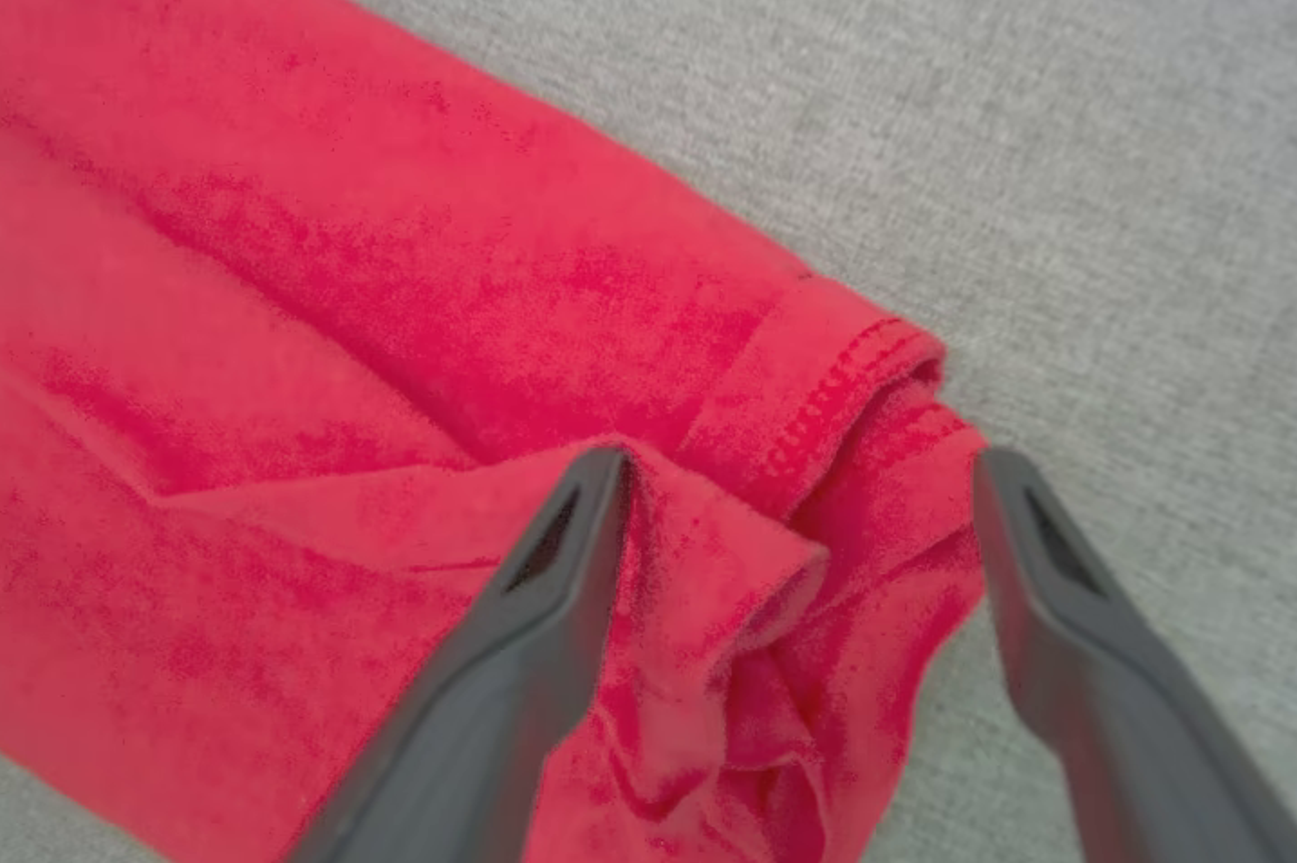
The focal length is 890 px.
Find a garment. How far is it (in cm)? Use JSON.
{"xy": [159, 304], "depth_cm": 14.4}
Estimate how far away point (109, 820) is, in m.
0.143
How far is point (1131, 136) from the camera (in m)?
0.150
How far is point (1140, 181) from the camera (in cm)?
14.9
